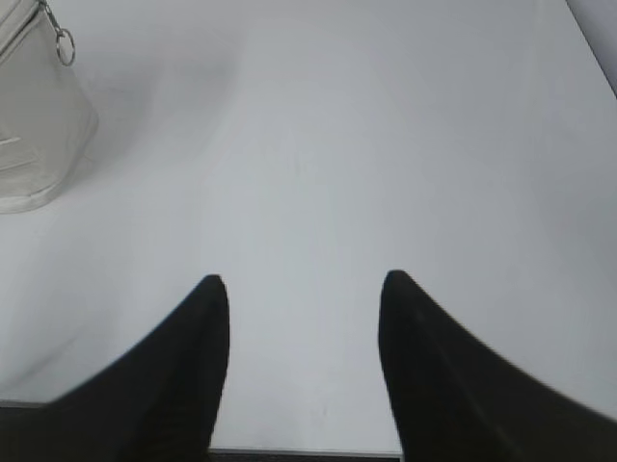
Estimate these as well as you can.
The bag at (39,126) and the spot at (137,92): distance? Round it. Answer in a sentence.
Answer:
In the real scene, the bag at (39,126) and the spot at (137,92) are separated by 16 centimetres, point to point.
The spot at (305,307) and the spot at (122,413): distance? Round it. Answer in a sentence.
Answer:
In the real scene, the spot at (305,307) and the spot at (122,413) are separated by 31 centimetres, point to point.
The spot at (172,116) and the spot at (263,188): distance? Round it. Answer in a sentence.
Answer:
In the real scene, the spot at (172,116) and the spot at (263,188) are separated by 14 centimetres, point to point.
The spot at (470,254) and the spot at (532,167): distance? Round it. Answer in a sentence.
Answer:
In the real scene, the spot at (470,254) and the spot at (532,167) are separated by 12 centimetres, point to point.
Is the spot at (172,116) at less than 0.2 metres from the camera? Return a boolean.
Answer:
False
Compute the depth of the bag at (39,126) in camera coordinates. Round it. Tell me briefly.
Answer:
The depth of the bag at (39,126) is 38 centimetres.
